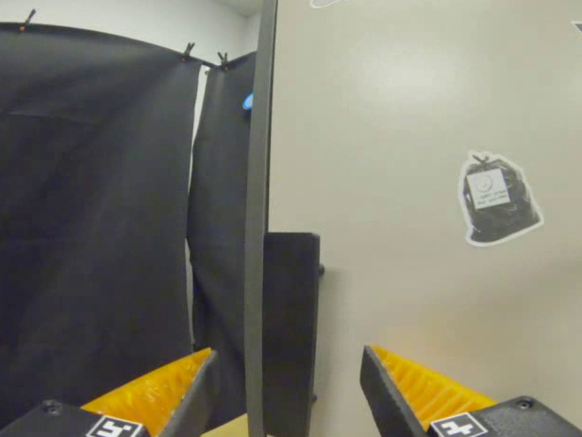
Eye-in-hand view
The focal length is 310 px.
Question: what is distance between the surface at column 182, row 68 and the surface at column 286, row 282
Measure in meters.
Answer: 0.885 m

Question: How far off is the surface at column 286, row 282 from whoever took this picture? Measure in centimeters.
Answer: 14.6 cm

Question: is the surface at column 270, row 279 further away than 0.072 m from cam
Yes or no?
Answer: yes

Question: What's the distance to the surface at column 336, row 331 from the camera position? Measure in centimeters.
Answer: 15.8 cm

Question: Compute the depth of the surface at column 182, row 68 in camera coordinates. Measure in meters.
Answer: 0.758 m

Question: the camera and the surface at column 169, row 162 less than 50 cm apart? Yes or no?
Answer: no

